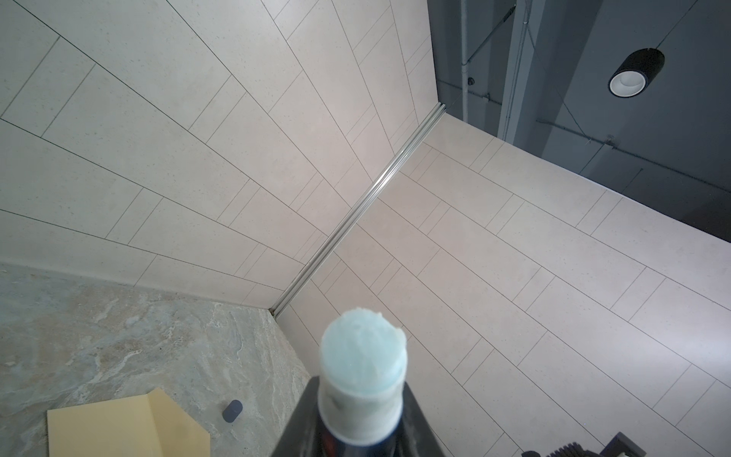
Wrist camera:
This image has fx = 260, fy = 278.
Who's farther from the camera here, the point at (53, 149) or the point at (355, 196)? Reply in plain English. The point at (355, 196), by depth.
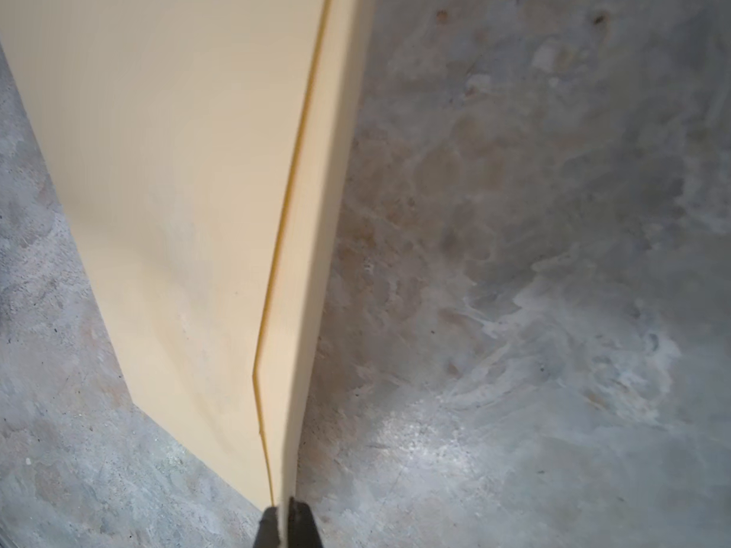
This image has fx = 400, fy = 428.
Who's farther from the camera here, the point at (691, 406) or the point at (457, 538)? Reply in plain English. The point at (457, 538), by depth.
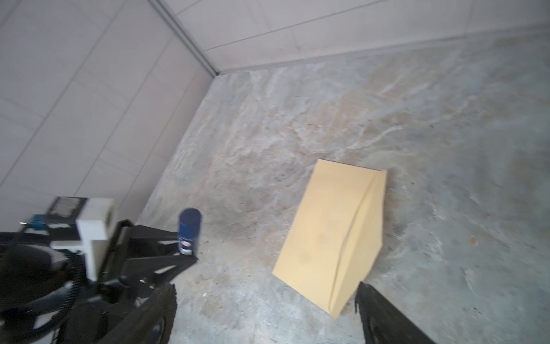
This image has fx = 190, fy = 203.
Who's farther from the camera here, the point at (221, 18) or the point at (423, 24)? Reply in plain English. The point at (221, 18), by depth.
